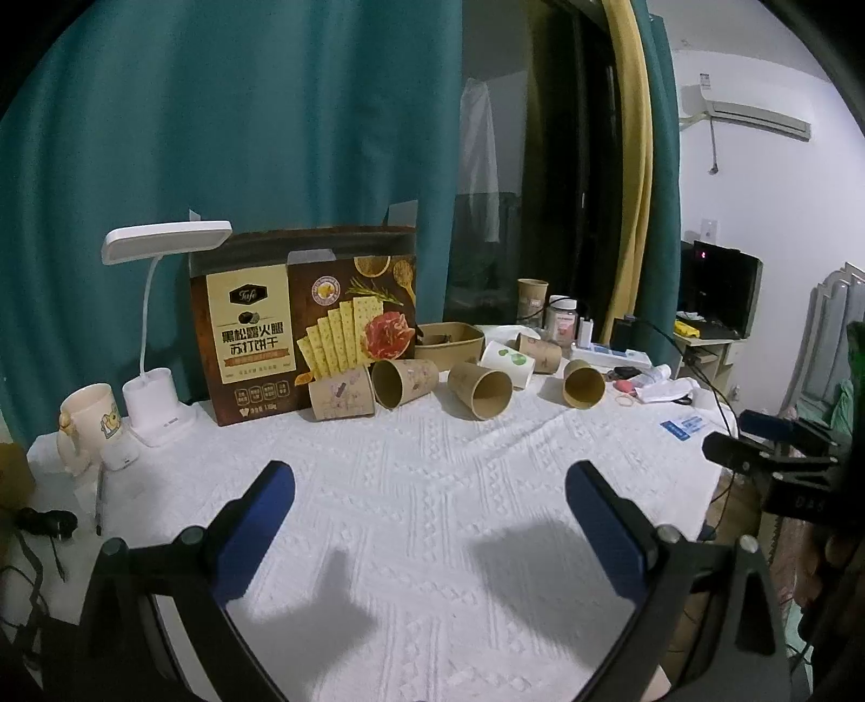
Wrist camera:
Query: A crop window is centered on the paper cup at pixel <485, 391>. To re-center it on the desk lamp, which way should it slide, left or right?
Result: left
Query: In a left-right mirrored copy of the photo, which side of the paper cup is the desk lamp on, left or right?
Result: right
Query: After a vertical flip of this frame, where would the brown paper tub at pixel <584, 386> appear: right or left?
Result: right
